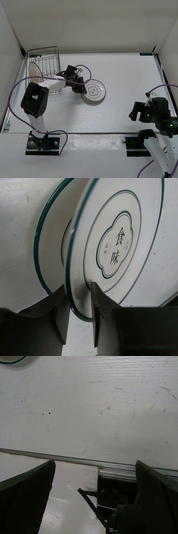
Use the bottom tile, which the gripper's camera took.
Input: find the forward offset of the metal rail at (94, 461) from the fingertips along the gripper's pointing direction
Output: 3.6 in
